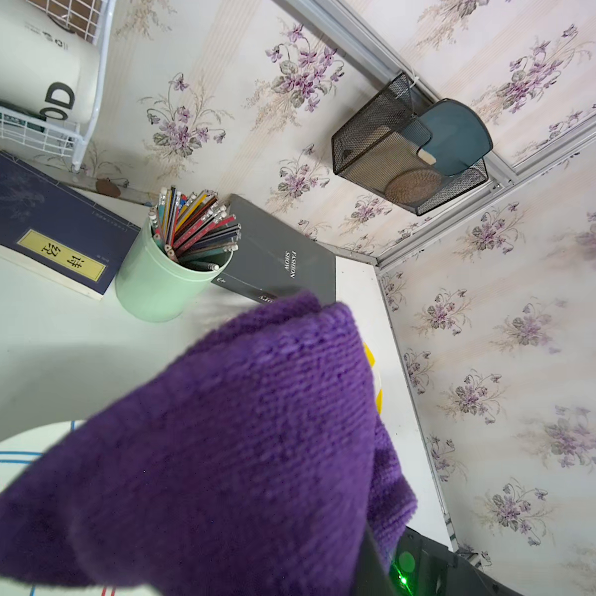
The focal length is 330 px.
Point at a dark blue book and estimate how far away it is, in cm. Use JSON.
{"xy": [13, 212], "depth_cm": 41.9}
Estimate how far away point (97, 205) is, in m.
0.498
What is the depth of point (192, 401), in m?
0.064
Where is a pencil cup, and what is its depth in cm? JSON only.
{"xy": [155, 284], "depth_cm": 41.4}
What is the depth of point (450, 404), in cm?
88.0
